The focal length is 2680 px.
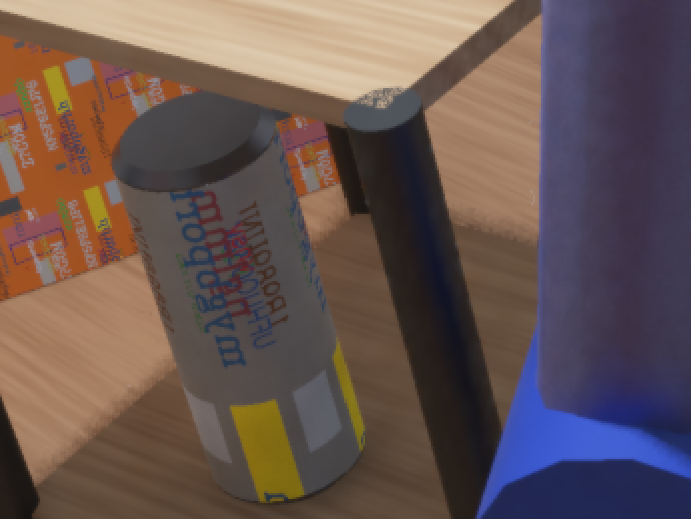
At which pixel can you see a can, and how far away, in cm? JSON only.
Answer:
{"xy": [239, 295], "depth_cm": 83.2}

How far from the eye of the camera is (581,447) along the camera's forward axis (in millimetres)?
599

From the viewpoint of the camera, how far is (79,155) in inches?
40.02

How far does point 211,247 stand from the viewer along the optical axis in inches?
32.32

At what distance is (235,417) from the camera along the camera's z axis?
860mm
